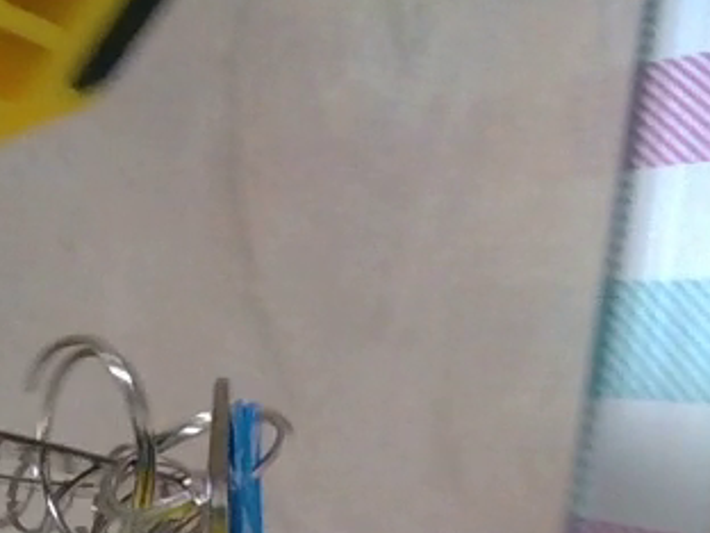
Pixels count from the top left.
What depth does the camera see the spot at pixel [369, 110] at? Answer in a sentence.
The spot at pixel [369, 110] sits 47.6 centimeters from the camera.
What depth does the camera see the spot at pixel [622, 279] at? Answer in a sentence.
The spot at pixel [622, 279] sits 68.4 centimeters from the camera.
What depth does the camera see the spot at pixel [565, 520] at? Answer in a sentence.
The spot at pixel [565, 520] sits 61.0 centimeters from the camera.
